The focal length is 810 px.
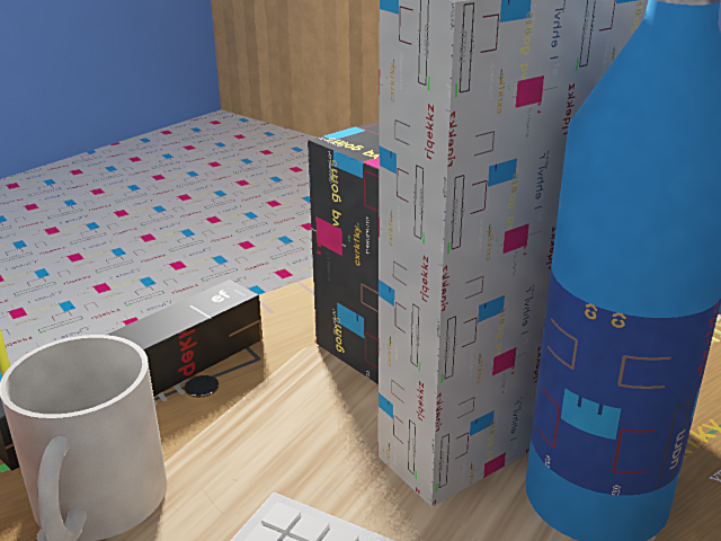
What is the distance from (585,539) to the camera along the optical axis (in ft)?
1.507

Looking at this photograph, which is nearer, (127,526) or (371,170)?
(127,526)

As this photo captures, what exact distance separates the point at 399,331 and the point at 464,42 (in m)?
0.173

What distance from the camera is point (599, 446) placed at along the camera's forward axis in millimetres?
427

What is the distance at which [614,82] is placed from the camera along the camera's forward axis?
364mm

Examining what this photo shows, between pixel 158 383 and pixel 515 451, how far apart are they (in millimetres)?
257

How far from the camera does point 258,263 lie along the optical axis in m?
2.591

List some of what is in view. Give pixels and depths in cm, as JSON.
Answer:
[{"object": "mug", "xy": [87, 442], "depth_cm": 43.7}, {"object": "coin", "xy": [202, 386], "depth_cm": 59.5}]

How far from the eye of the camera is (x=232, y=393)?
59.0 centimetres

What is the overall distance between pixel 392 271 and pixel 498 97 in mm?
116

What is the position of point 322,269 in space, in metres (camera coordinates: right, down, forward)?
(-0.028, 0.000, 0.600)

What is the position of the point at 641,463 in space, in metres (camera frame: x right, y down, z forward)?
(0.151, 0.104, 0.428)

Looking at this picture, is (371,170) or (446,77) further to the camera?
(371,170)

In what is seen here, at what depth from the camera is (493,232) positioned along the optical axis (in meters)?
0.419

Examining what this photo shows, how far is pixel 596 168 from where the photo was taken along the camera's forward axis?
0.367 m

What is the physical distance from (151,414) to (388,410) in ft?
0.460

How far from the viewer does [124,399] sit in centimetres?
44.2

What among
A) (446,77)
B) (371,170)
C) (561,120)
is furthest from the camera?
(371,170)
